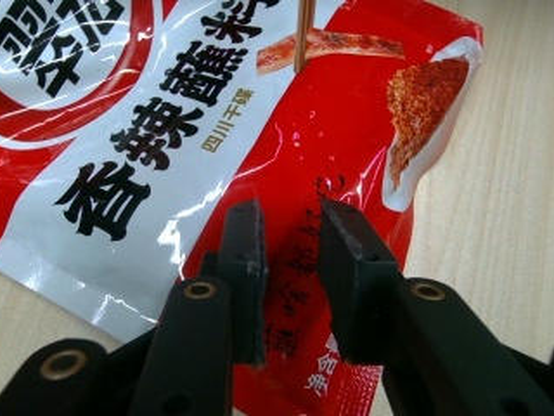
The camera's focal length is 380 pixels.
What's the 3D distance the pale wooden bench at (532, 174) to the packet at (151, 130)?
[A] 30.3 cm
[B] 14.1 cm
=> B
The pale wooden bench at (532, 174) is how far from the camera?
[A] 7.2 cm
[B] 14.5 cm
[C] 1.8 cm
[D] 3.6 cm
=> B
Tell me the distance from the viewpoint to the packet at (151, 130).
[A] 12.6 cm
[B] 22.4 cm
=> A
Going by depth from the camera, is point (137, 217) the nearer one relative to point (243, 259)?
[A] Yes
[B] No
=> B
